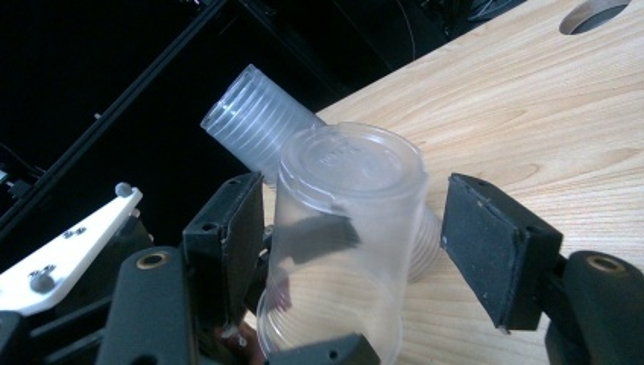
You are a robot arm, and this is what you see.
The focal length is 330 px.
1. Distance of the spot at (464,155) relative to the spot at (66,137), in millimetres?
I'd say 1315 mm.
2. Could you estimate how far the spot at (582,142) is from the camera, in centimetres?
Looks like 21.6 cm.
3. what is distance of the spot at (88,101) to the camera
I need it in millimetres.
Around 1153 mm.
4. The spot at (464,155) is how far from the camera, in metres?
0.292 m.
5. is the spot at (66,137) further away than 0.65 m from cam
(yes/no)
Yes
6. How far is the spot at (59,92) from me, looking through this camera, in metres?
Roughly 1.105 m from the viewpoint.
